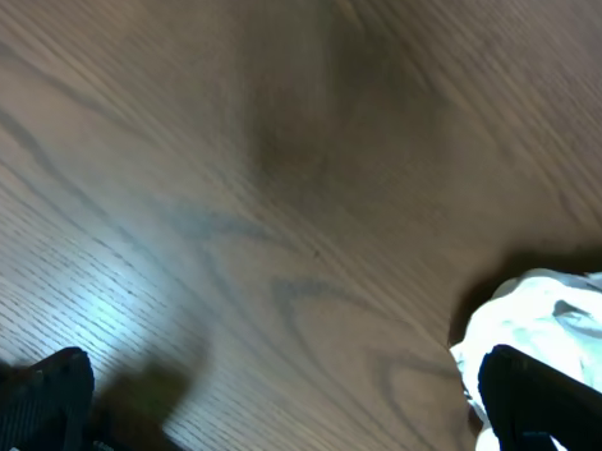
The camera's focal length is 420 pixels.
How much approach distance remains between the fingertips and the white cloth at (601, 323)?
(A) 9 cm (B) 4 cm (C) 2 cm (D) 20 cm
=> D
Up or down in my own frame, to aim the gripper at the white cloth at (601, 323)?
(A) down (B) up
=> A
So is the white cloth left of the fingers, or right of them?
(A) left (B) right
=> B
